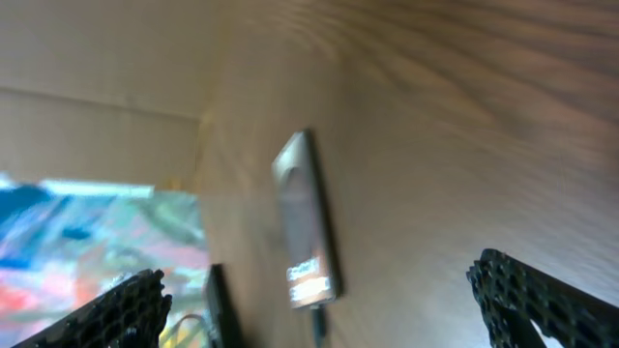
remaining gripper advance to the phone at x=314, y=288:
12.8 centimetres
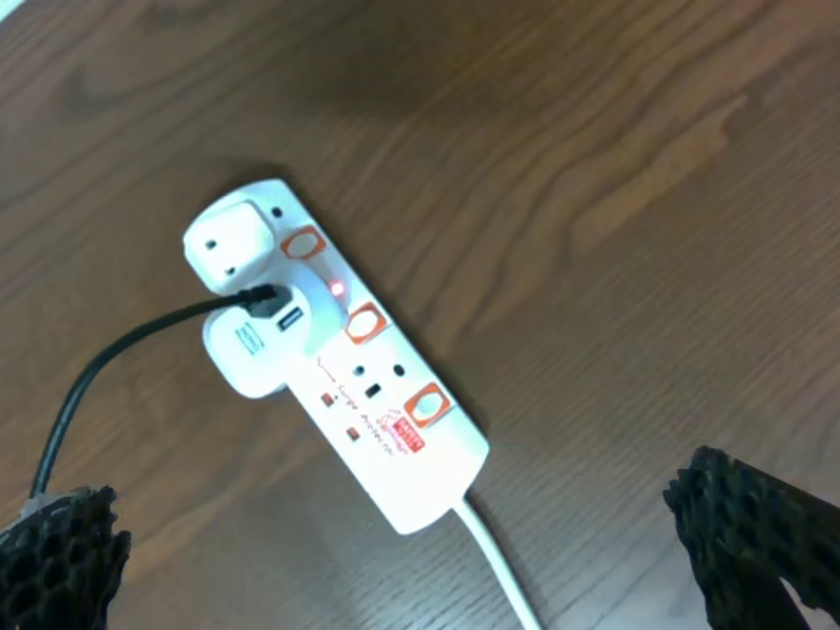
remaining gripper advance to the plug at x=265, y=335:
17.3 centimetres
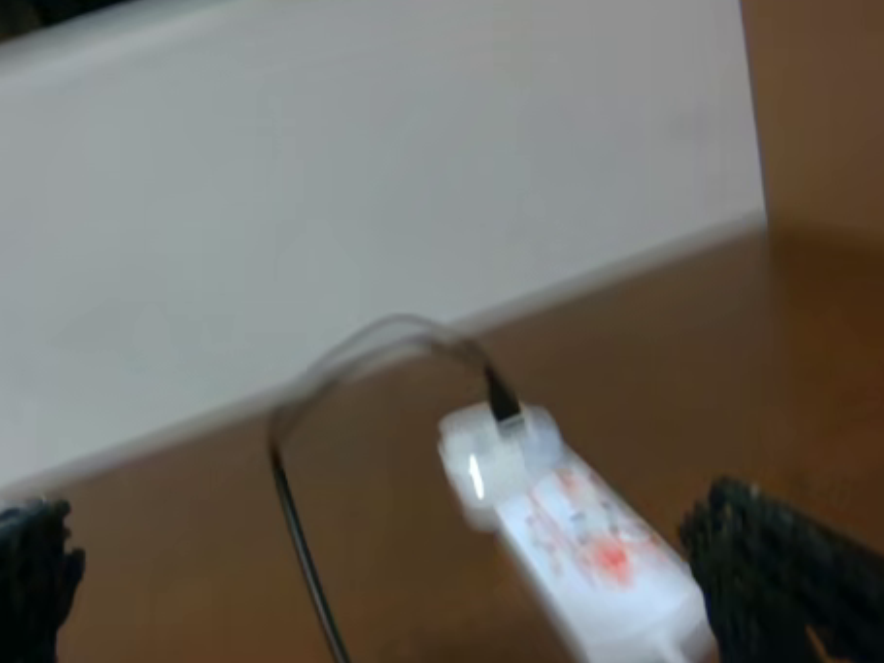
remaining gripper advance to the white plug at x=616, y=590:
13.6 centimetres
